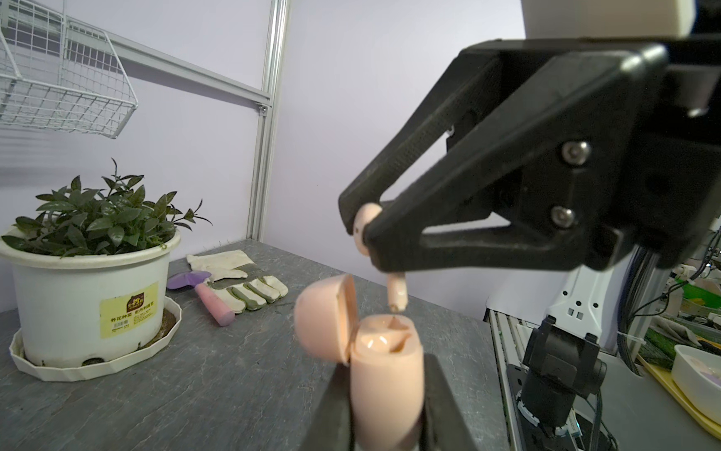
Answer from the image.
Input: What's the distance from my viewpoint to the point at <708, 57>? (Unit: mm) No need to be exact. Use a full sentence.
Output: The camera sees the point at <708, 57> at a depth of 59 mm.
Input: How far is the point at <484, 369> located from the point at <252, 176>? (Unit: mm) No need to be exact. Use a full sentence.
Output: As the crow flies, the point at <484, 369> to the point at <252, 176> is 772 mm.
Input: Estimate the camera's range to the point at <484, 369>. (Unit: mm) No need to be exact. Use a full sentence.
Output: The distance from the camera to the point at <484, 369> is 494 mm.
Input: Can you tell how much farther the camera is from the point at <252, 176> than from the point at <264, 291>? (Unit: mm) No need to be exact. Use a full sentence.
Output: Taking the point at <264, 291> as the reference, the point at <252, 176> is farther away by 301 mm.
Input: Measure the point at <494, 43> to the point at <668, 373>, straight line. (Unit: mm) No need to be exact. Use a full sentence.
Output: In the real scene, the point at <494, 43> and the point at <668, 373> are separated by 831 mm, point to point.
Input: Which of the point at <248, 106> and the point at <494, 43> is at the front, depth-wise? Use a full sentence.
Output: Between the point at <248, 106> and the point at <494, 43>, the lens is nearest to the point at <494, 43>.
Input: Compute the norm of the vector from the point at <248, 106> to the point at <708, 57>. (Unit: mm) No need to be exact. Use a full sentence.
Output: The segment joining the point at <248, 106> and the point at <708, 57> has a length of 880 mm.
